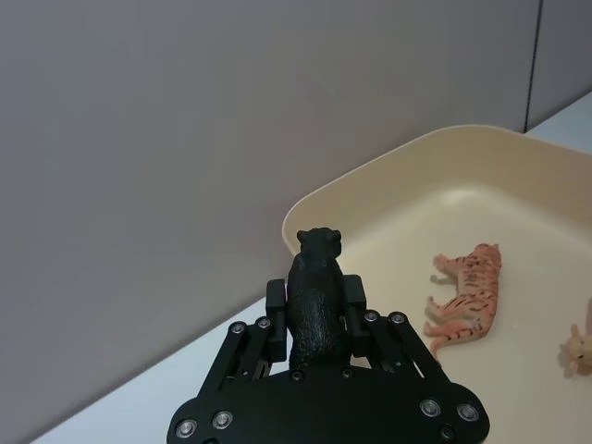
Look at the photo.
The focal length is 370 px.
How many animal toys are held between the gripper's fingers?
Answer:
Just one
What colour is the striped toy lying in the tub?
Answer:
The striped toy is orange with dark stripes.
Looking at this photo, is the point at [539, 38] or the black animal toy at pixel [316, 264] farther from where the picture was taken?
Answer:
The point at [539, 38]
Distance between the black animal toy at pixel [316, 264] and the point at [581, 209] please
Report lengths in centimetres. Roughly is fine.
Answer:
30 cm
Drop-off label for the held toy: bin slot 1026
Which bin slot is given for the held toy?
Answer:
The held toy should go in bin slot 1026.
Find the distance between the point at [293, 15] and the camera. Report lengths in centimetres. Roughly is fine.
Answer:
26 cm
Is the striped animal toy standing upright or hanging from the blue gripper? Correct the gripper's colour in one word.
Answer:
Black
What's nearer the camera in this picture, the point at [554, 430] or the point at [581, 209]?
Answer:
The point at [554, 430]
